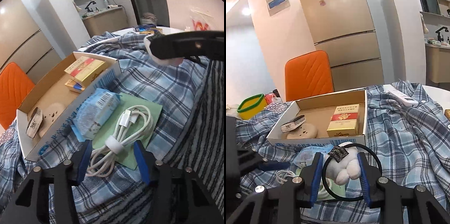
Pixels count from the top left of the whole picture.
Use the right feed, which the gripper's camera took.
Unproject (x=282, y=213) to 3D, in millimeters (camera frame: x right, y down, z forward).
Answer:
(-27, 48, 42)

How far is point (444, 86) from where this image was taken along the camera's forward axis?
1349 mm

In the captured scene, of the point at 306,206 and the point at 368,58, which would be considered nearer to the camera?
the point at 306,206

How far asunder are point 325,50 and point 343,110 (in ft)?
2.90

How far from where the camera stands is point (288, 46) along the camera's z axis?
4.717ft

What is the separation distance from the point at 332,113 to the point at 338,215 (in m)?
0.28

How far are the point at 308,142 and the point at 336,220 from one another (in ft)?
0.53

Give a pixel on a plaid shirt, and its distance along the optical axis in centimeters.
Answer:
(412, 149), 19.5 centimeters

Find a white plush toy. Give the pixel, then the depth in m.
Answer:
[347, 165], 0.103 m

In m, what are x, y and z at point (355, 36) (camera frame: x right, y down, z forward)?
(0.139, -0.615, 0.903)

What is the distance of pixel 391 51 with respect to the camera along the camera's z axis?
4.490 ft

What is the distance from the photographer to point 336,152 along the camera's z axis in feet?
0.37

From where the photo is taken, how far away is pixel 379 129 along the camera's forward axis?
0.860ft

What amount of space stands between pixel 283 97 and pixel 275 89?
135.2cm

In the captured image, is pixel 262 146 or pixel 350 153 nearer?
pixel 350 153

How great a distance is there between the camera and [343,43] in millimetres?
945

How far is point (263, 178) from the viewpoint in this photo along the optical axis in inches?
8.58

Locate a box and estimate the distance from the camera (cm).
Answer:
(290, 126), 30.2 cm

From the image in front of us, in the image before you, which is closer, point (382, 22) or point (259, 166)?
point (259, 166)

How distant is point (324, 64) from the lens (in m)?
0.62
